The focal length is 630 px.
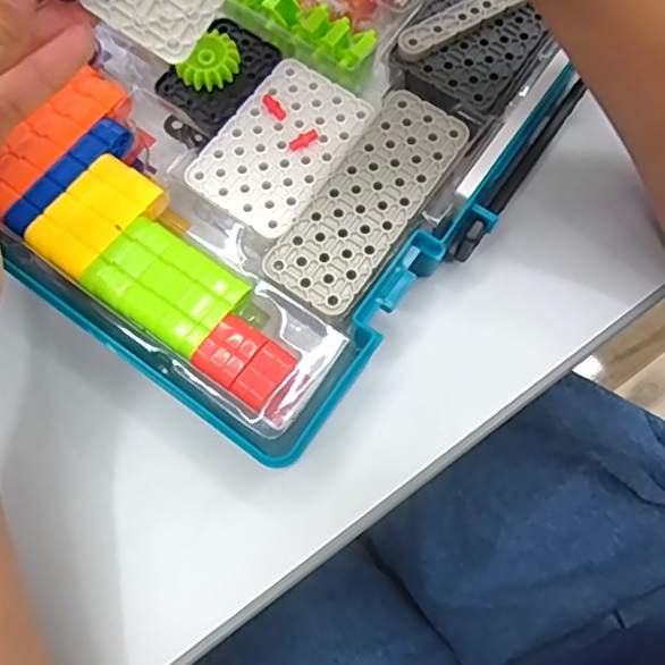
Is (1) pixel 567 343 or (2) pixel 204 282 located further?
(1) pixel 567 343

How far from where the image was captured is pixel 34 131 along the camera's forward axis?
0.845 ft

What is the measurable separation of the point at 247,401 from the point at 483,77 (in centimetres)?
17.0

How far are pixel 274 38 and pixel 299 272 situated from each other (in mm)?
114

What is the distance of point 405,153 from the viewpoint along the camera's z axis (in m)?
0.26

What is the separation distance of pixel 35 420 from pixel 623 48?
10.52 inches

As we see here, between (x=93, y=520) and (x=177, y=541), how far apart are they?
3.6 cm

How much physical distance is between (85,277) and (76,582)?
12.1 cm

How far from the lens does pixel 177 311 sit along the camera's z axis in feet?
0.78

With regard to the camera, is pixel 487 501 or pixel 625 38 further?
pixel 487 501

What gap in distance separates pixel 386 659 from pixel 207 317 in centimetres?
25.9

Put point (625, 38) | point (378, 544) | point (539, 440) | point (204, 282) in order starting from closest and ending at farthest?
1. point (625, 38)
2. point (204, 282)
3. point (539, 440)
4. point (378, 544)

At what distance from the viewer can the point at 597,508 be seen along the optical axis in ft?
1.22

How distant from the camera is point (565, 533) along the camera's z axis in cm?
37.1

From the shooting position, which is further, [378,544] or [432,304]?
[378,544]

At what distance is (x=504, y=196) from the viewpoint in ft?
0.93

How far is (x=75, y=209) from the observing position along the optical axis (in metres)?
0.25

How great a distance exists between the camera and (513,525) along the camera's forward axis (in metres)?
0.38

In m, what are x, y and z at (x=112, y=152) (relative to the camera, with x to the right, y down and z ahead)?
(-0.090, -0.074, 0.259)

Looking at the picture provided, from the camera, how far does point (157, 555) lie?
25.4 centimetres

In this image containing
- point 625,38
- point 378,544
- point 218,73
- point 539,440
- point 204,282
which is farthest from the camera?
point 378,544

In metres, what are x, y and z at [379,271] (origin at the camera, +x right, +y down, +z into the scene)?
(0.018, -0.024, 0.245)

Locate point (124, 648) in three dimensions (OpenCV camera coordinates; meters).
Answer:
(-0.080, 0.122, 0.243)
